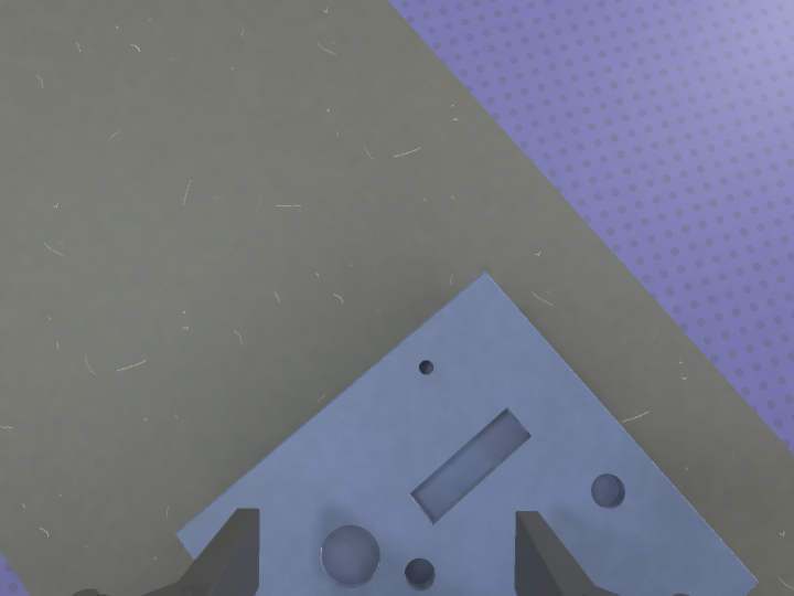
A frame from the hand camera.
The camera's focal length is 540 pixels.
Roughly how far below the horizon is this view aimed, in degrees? 81°
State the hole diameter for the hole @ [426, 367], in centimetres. 0.5 cm
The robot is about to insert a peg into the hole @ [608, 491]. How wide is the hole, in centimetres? 1.1 cm
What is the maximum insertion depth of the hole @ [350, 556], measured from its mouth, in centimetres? 0.3 cm
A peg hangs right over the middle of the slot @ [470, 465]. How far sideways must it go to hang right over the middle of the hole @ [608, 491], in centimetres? 4.6 cm
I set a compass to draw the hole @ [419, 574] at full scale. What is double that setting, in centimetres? 1.0 cm
